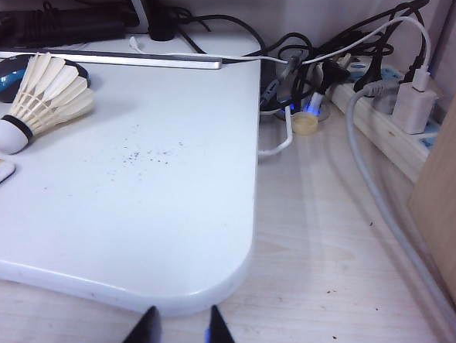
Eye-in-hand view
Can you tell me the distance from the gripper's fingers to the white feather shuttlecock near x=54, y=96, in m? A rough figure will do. 0.26m
